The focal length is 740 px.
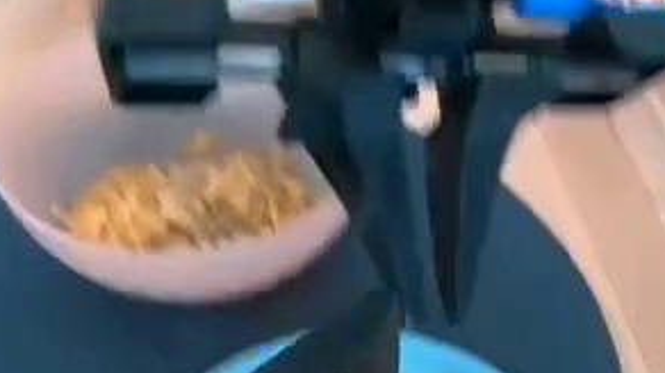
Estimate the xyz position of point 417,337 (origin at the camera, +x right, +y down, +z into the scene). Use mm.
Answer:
(40, 70, 339)

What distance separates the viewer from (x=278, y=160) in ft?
1.354

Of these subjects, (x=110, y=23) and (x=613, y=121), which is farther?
(x=613, y=121)

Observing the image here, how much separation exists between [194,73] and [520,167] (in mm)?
255

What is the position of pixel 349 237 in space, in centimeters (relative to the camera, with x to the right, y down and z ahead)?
(1.0, 2.7, 38.4)

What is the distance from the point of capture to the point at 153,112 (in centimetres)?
42.6

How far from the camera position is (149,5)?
19.9 centimetres

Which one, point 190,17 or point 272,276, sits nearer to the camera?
point 190,17

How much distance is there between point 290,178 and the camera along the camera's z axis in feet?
1.295

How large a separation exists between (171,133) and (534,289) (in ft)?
0.704

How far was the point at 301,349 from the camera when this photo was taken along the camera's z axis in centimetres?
8.5

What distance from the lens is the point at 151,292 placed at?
1.046ft

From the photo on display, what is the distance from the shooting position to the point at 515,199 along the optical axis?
40.2cm

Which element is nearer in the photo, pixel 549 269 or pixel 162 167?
pixel 549 269

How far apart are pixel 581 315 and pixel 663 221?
8.9 cm

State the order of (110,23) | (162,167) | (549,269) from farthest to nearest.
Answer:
1. (162,167)
2. (549,269)
3. (110,23)

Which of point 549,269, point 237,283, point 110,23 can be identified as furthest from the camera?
point 549,269

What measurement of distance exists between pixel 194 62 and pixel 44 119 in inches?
7.59

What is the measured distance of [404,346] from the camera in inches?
12.63

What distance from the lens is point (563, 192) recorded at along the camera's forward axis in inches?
16.08

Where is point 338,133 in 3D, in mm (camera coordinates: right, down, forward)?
(3, -15, 212)

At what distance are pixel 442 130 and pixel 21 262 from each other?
241 millimetres

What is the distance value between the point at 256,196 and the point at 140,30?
18.3 centimetres
